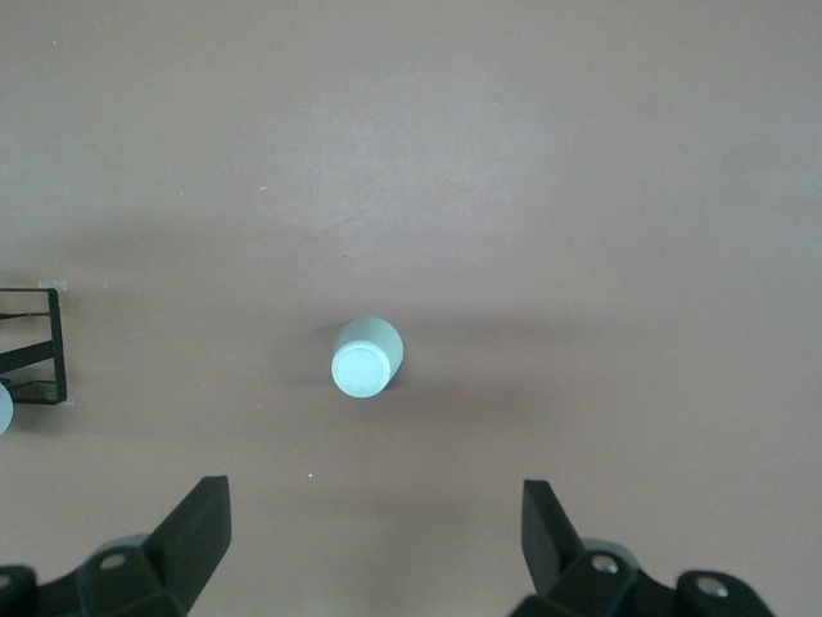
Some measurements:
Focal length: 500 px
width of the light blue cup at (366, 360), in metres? 0.063 m
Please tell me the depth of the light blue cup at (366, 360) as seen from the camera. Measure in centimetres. 46.8 cm
